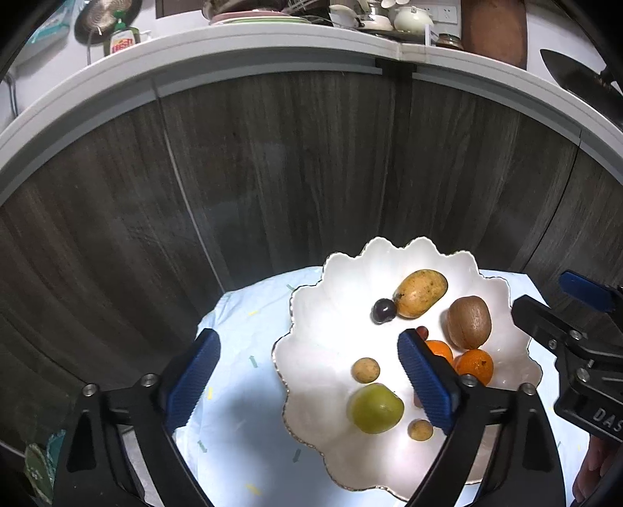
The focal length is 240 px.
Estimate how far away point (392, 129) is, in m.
0.45
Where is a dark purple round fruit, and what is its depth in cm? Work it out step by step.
Location: (384, 312)
Endpoints: (370, 314), (396, 307)
Apparent size = sqrt((396 - 370)^2 + (314 - 307)^2) = 27 px
True size ≈ 3.1 cm
Distance = focal length * true size / apparent size = 240 * 3.1 / 27 = 27.6 cm
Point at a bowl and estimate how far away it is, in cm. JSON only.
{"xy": [334, 331], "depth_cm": 25.7}
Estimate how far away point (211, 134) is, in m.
0.25
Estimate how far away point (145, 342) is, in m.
0.35
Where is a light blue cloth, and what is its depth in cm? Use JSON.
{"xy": [236, 446], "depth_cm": 17.9}
